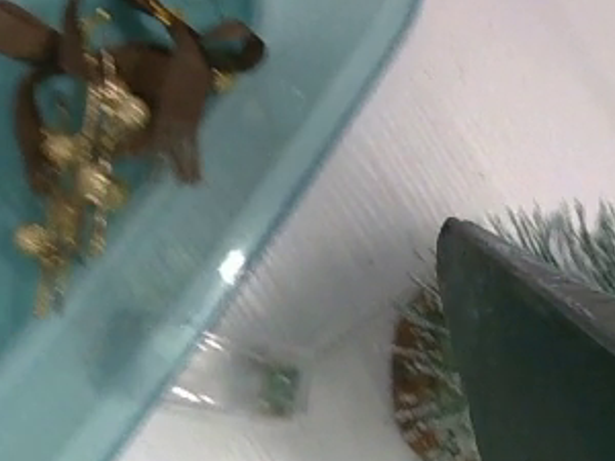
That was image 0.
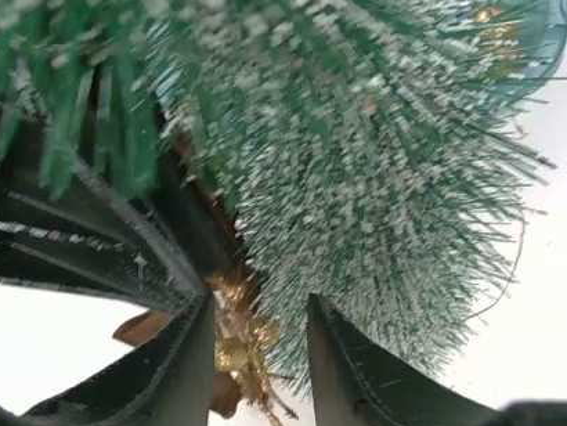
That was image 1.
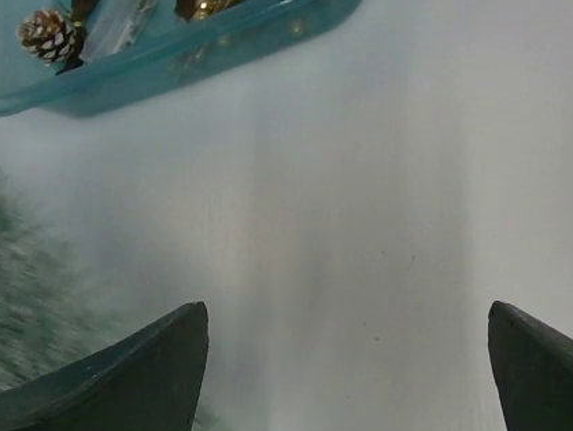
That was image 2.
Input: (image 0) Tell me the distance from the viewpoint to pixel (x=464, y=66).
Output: 424 mm
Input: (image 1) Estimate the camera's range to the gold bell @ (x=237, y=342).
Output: 218 mm
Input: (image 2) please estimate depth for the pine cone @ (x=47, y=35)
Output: 492 mm
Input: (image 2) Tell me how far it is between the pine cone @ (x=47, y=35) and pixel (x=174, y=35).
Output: 184 mm
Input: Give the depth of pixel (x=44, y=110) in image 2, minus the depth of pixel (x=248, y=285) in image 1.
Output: 313 mm
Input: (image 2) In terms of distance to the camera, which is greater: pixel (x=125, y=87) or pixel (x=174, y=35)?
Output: Pixel (x=125, y=87)
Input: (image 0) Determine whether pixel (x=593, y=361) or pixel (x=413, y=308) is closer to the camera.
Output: Pixel (x=593, y=361)
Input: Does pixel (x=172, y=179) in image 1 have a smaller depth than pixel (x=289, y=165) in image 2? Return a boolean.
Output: True
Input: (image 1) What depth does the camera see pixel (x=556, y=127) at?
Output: 452 mm
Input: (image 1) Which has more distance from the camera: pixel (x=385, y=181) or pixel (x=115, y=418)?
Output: Pixel (x=385, y=181)
